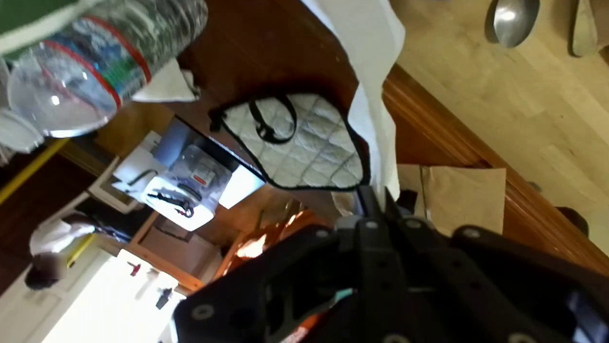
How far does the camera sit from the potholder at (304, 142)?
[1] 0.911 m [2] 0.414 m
2
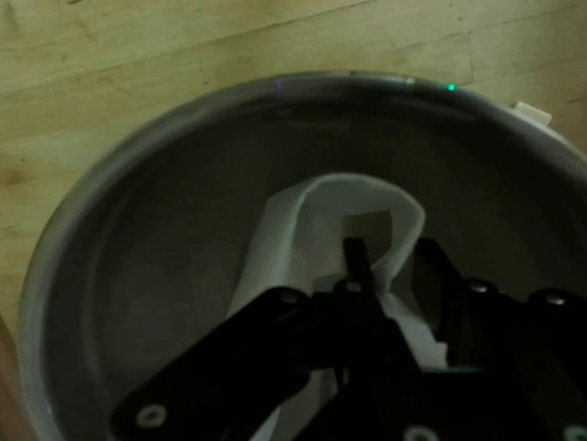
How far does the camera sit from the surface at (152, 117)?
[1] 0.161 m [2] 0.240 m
2
